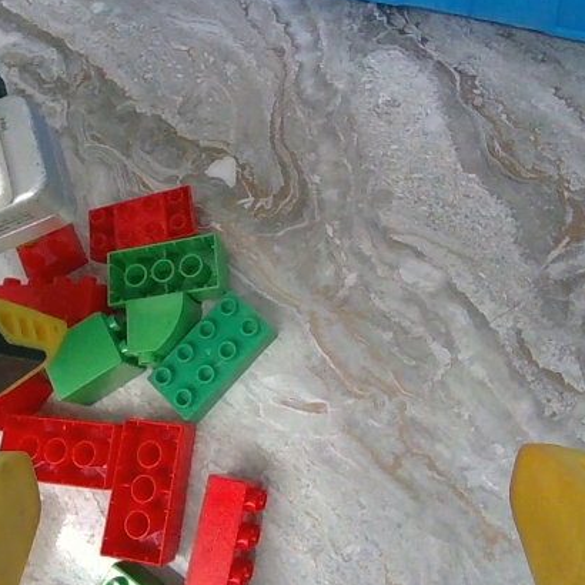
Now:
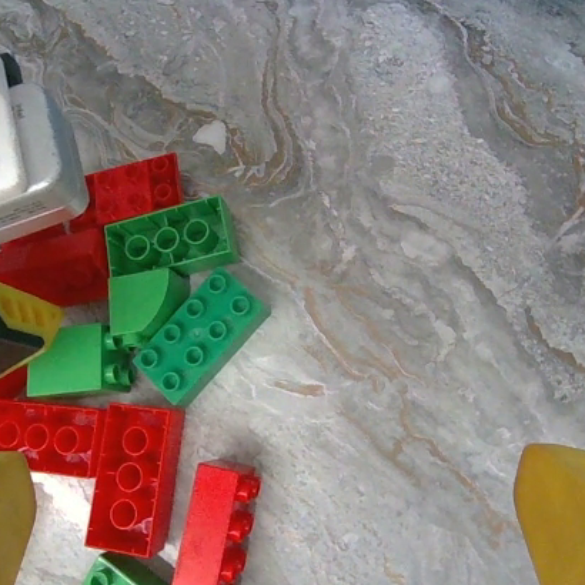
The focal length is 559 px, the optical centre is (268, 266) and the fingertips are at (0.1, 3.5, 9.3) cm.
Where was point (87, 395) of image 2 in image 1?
[103, 411]
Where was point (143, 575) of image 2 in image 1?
out of view
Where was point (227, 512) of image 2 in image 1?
[236, 522]
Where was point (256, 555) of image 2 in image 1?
[262, 566]
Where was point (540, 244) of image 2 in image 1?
[529, 271]
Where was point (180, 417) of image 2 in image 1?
[191, 432]
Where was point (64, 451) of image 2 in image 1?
[82, 464]
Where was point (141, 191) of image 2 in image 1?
[158, 221]
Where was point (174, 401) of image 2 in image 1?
[186, 417]
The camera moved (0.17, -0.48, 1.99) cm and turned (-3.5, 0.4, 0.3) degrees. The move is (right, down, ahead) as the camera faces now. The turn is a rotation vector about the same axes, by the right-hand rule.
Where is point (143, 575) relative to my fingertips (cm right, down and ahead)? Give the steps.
In image 1: out of view, so can't triangulate
Depth by eye ≈ 25.2 cm
Right of the camera ≈ -5.7 cm
Down from the camera ≈ 14.1 cm
From the fingertips = (right, down, depth) - fingertips = (-5.7, 14.1, 25.2) - (0.1, 3.5, 9.3) = (-5.8, 10.6, 15.9) cm
Would closing now pinch that exact spot? no
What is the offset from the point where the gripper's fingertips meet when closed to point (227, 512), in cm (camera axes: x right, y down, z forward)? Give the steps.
In image 1: (236, 522)
Lens distortion: small
Without the rotation = (236, 522) rotated by (3.5, -0.4, -0.3) degrees = (234, 482)
Shift in y = 482 - 512 = -30 px
Pixels from centre = 482 - 266 = 216 px
Depth = (focal length * move down - pixels from centre * move ahead) / shift = (559 * (-0.48) - 216 * 1.99) / (-30) = (-268.32 - 429.84) / (-30) = -698.16 / (-30) = 23.3 cm
Right of the camera = (x - centre x) * depth / focal length = (227 - 268) * 23.3 / 559 = -1.7 cm
Down from the camera = (y - centre y) * depth / focal length = (512 - 266) * 23.3 / 559 = 10.3 cm
From the fingertips = (right, down, depth) - fingertips = (-1.7, 10.3, 23.3) - (0.1, 3.5, 9.3) = (-1.8, 6.8, 14.0) cm
Would closing now pinch that exact spot? no
